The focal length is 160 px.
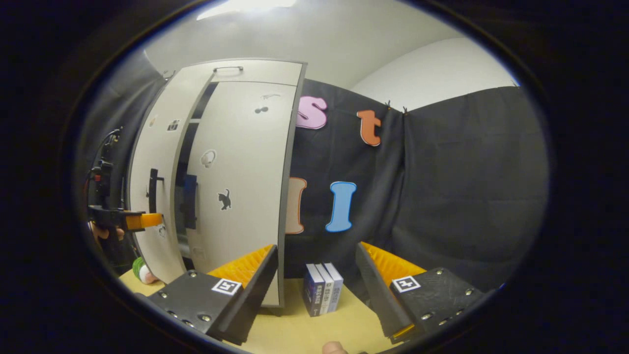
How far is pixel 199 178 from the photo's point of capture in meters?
0.307

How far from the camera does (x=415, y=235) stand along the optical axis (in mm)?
690

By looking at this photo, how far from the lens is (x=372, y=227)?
82.1 centimetres

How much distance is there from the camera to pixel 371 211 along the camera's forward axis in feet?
2.707

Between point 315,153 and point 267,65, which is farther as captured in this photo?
point 315,153

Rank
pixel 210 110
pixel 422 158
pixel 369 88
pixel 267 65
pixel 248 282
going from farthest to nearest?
1. pixel 369 88
2. pixel 422 158
3. pixel 267 65
4. pixel 210 110
5. pixel 248 282

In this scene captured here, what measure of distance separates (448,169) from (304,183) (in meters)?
0.748

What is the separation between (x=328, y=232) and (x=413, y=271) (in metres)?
0.741

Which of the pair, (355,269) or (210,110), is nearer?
(210,110)

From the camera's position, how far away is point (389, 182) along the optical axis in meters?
0.834

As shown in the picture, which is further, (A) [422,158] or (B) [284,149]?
(A) [422,158]

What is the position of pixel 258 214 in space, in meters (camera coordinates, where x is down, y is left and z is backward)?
(0.090, 0.132, -0.345)

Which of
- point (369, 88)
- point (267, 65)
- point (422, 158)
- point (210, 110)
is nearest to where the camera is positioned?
point (210, 110)

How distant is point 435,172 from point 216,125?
0.960 meters

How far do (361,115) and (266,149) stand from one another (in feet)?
2.330

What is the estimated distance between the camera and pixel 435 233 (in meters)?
0.583

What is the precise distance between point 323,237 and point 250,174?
58.8 centimetres

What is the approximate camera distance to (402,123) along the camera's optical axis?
2.958 feet

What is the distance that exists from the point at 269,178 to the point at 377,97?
157.7cm

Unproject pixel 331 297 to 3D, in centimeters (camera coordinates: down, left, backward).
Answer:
(48.3, -6.0, -42.4)

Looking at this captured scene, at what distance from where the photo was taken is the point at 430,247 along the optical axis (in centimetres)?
58.0

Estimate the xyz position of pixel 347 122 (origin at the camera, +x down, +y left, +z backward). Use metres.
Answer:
(-0.365, -0.179, -0.817)

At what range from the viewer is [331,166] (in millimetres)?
784
